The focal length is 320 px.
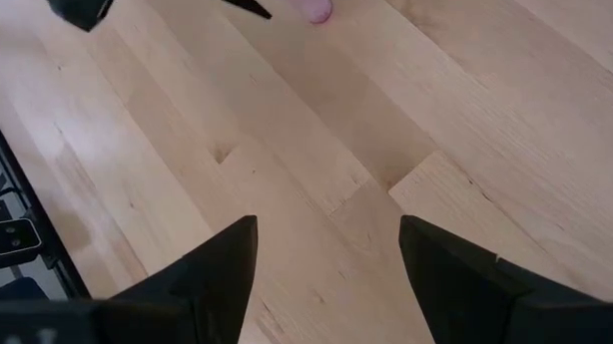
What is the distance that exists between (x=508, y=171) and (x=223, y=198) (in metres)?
0.219

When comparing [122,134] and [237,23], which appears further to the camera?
[122,134]

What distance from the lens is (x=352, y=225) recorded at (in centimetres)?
24.2

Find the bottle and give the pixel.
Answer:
(317, 6)

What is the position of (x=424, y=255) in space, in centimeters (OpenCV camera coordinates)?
(3.3, 2.3, 8.9)

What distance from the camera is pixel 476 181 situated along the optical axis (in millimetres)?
211

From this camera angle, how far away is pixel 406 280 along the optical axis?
0.746 feet

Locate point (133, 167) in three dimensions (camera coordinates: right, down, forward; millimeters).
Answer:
(-179, -5, 329)

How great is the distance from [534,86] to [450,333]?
184 mm

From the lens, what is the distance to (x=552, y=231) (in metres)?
0.195

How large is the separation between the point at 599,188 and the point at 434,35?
0.135 meters

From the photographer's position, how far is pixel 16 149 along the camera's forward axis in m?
0.413

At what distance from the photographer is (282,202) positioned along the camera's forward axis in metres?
0.264

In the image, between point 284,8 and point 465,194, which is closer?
point 465,194

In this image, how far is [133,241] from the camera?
1.085 feet

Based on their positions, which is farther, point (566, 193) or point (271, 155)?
point (271, 155)

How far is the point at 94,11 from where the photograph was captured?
0.149 metres

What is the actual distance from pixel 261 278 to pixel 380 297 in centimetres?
10.0
